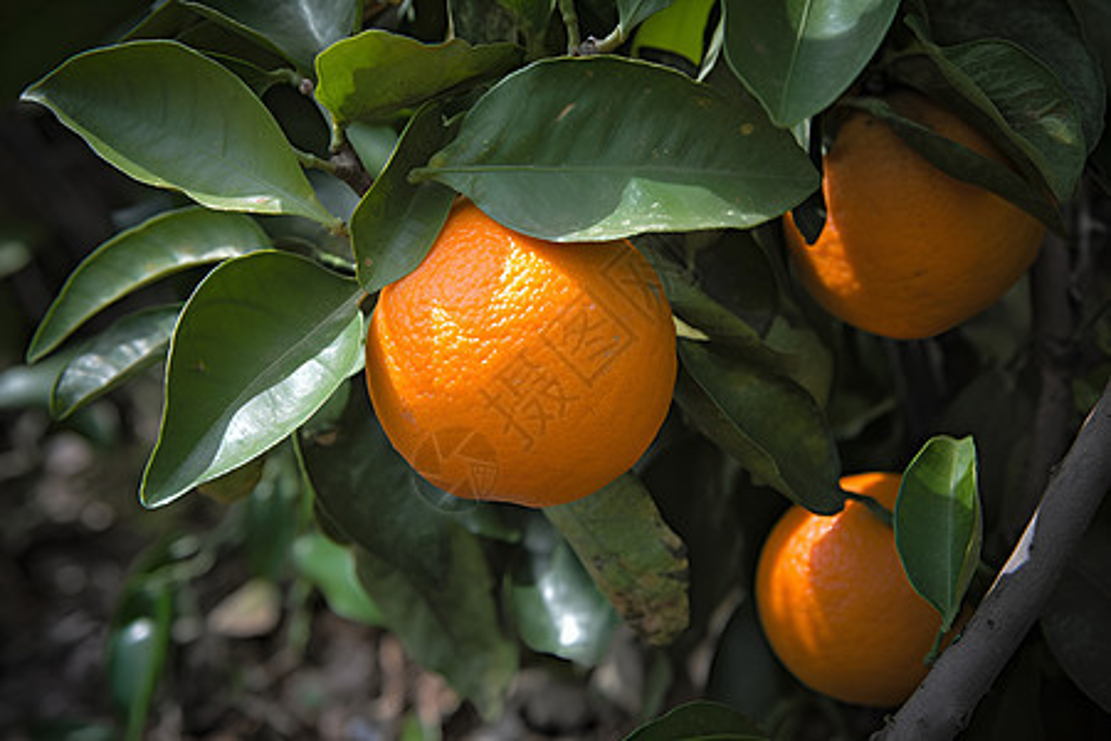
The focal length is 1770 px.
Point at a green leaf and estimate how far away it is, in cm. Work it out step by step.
Pixel: (618, 151)
Edges: (440, 151), (811, 166)
Apparent size = √((811 - 440)² + (166 - 151)²) = 371 px
Actual size ≈ 8.7 cm
Depth = focal length · actual size / apparent size = 1770 · 8.7 / 371 = 41.5 cm
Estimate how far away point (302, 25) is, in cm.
47.4
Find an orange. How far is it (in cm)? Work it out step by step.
Pixel: (522, 361)
Edges: (366, 359), (675, 366)
Apparent size = √((675 - 366)² + (366 - 359)²) = 309 px
Actual size ≈ 7.2 cm
Depth = focal length · actual size / apparent size = 1770 · 7.2 / 309 = 41.2 cm
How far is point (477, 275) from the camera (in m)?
0.412
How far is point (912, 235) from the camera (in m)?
0.464
